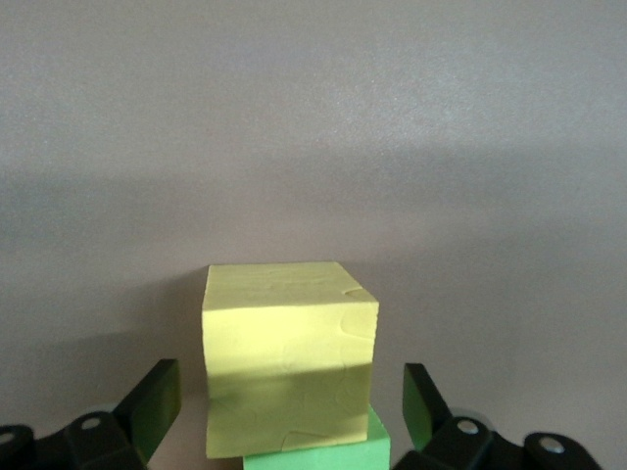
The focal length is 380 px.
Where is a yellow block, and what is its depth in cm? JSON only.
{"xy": [290, 368], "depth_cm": 13.1}
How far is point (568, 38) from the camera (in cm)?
19.6
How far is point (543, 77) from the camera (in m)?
0.20
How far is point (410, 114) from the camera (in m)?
0.19
